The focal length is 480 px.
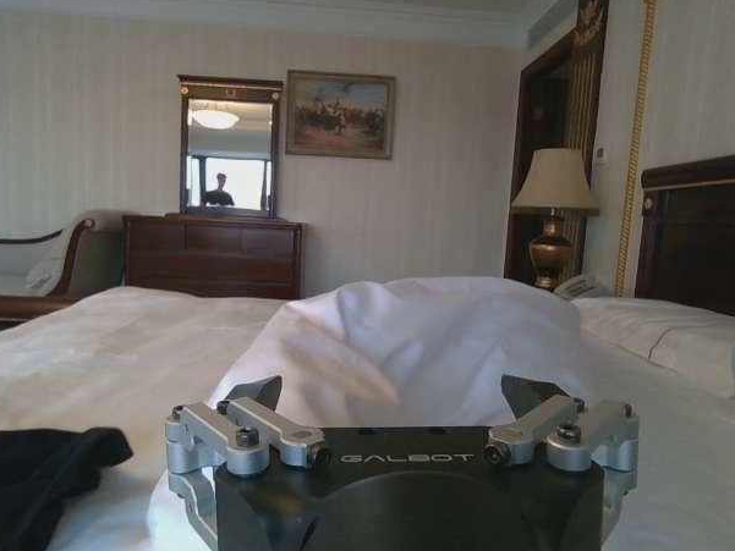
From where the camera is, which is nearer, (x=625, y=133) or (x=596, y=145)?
(x=625, y=133)

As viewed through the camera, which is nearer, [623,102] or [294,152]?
[623,102]

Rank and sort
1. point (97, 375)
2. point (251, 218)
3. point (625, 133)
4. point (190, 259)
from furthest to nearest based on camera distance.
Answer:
1. point (251, 218)
2. point (190, 259)
3. point (625, 133)
4. point (97, 375)

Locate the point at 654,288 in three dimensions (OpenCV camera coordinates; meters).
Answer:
(1.155, 0.054, 1.932)

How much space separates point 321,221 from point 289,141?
63.5 cm

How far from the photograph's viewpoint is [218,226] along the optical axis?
3.132m

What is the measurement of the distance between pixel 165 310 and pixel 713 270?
5.818 ft

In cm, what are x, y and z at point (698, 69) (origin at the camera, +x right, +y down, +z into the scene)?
(124.4, -77.7, 180.1)

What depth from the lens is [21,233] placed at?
137.82 inches

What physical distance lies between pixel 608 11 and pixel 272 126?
221.5 centimetres

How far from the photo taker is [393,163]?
3635 millimetres

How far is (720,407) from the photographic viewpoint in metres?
0.985

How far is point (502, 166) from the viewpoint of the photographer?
12.102ft

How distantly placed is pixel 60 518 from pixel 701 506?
0.746m

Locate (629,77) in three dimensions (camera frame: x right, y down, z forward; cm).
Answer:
(122.1, -92.5, 223.8)

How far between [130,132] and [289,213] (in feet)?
4.193

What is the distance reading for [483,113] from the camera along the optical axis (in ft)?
11.931

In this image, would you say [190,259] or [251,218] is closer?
[190,259]

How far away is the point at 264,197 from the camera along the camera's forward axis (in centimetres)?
356.3

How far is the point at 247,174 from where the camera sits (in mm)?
3541

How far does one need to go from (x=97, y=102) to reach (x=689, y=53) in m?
3.582

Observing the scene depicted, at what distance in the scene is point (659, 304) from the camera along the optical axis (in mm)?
1640

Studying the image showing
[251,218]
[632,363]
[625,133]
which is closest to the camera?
[632,363]
